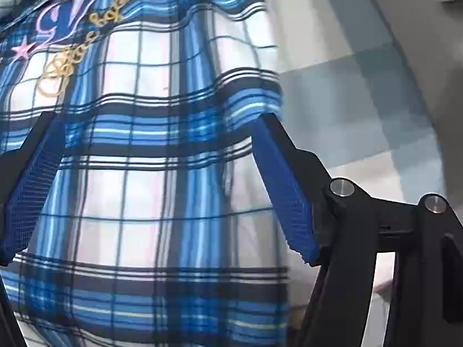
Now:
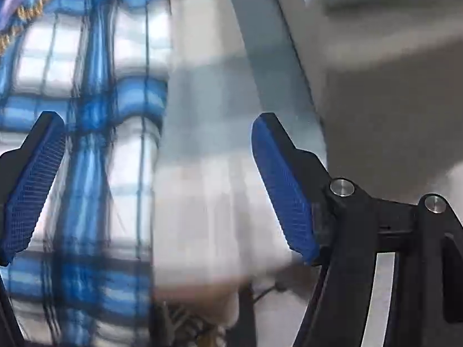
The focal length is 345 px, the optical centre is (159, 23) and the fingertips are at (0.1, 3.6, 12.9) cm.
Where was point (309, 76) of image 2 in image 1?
[420, 76]
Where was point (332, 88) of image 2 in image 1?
[453, 86]
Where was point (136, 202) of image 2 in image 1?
[268, 221]
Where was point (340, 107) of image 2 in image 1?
[459, 106]
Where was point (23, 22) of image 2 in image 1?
[98, 27]
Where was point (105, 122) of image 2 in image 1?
[215, 133]
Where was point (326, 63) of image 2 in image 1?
[451, 61]
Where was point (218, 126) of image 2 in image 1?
[335, 133]
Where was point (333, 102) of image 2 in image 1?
[453, 101]
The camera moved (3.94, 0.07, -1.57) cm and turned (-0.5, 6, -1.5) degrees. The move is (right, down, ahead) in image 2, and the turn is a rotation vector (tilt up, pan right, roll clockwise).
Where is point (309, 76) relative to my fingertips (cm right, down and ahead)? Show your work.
Match in image 1: (420, 76)
Lens distortion: too large to triangulate
Depth by eye: about 16.7 cm
Right of the camera: about 7.9 cm
Down from the camera: about 2.8 cm
Offset = (right, down, depth) - fingertips = (7.9, 2.8, 16.7) - (0.1, 3.6, 12.9) = (7.8, -0.8, 3.8) cm
Between the fingers? no
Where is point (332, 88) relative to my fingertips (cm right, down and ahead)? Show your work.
Match in image 1: (453, 86)
Lens distortion: too large to triangulate
Depth by eye: about 13.5 cm
Right of the camera: about 7.5 cm
Down from the camera: about 2.8 cm
Offset = (right, down, depth) - fingertips = (7.5, 2.8, 13.5) - (0.1, 3.6, 12.9) = (7.4, -0.8, 0.6) cm
Between the fingers? no
